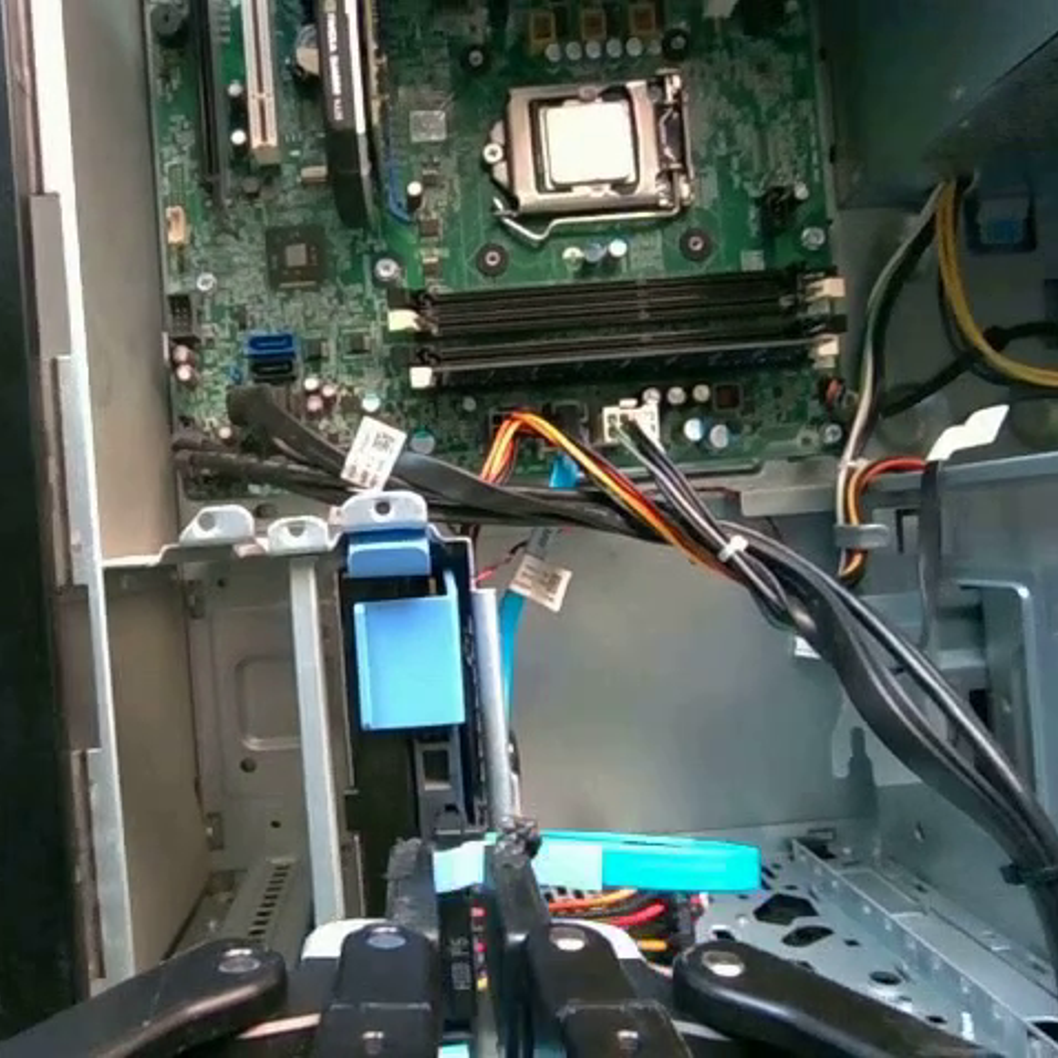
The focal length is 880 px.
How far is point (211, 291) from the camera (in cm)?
31.7
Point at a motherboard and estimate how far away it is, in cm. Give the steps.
Pixel: (454, 211)
Endpoints: (162, 233), (828, 233)
Span in pixels = 828 - 162 = 666 px
Actual span ≈ 24.3 cm
Distance from the camera = focal length · actual span / span in pixels = 880 · 24.3 / 666 = 32.1 cm
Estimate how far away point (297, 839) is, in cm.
32.9
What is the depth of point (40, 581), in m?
0.160
